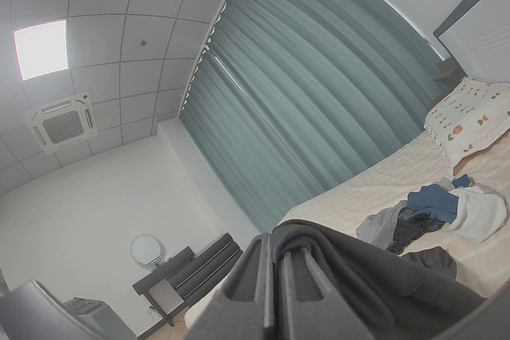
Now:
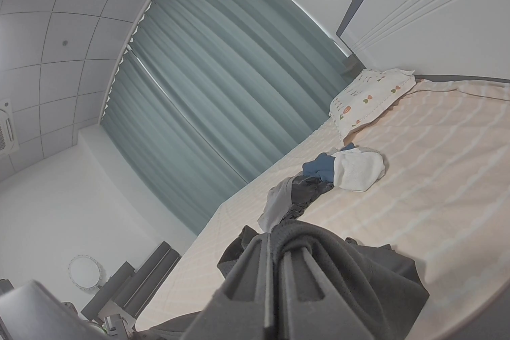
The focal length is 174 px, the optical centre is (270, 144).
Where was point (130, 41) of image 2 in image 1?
[207, 41]
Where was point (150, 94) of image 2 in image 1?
[228, 92]
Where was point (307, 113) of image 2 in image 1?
[394, 119]
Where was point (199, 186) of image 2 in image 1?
[271, 186]
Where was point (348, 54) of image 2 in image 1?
[444, 57]
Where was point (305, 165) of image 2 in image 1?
[411, 195]
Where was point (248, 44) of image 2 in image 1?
[332, 43]
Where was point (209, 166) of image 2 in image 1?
[283, 168]
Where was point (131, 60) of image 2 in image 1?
[210, 60]
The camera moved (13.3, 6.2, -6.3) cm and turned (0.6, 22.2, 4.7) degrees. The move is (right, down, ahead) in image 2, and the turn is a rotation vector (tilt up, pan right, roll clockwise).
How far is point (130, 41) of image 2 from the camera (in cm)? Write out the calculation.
In image 1: (207, 41)
Lens distortion: too large to triangulate
Depth by eye ~ 179.5 cm
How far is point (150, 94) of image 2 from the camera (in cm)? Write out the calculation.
In image 1: (228, 92)
Lens distortion: too large to triangulate
Depth by eye ~ 198.0 cm
